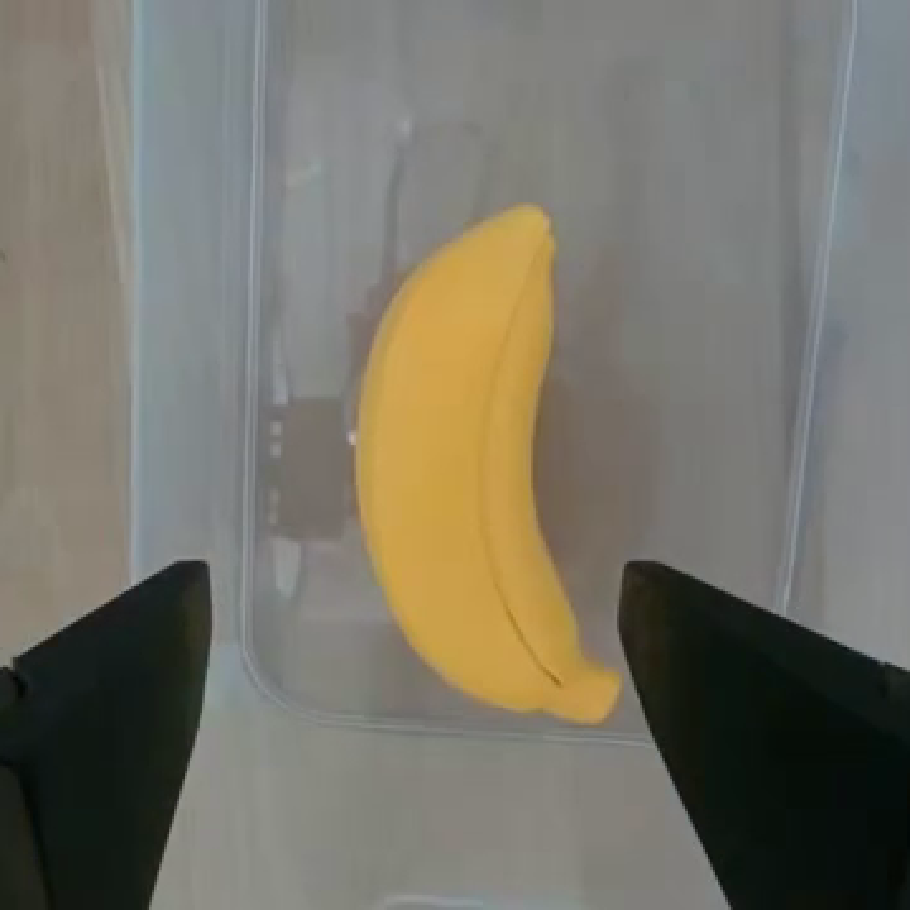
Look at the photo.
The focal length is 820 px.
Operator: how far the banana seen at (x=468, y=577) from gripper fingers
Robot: 3.0 cm
